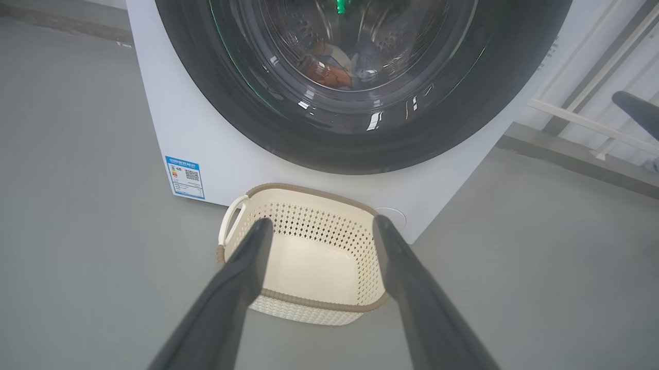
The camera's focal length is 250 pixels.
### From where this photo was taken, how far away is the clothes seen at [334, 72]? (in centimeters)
45.6 centimeters or so.

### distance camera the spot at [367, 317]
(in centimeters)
The depth is 47.2 centimeters.

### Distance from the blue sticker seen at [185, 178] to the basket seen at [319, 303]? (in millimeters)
My estimate is 371 millimeters.

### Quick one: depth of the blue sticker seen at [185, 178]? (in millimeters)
I'd estimate 511 millimeters.

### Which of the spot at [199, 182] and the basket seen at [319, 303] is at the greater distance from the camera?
It's the spot at [199, 182].

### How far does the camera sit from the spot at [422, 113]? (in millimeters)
I'd estimate 350 millimeters.

